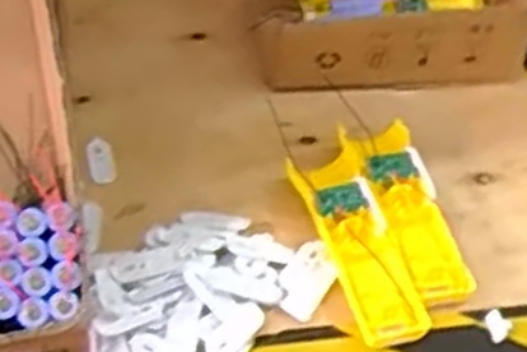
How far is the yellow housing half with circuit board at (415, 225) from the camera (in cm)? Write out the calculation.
Endpoints: (373, 136), (461, 301)
Actual size ≈ 13.4 cm
Apparent size = sqrt((461 - 373)^2 + (301 - 136)^2) = 187 px
Focal length ≈ 920 px
Depth = focal length * actual size / apparent size = 920 * 13.4 / 187 = 65.9 cm
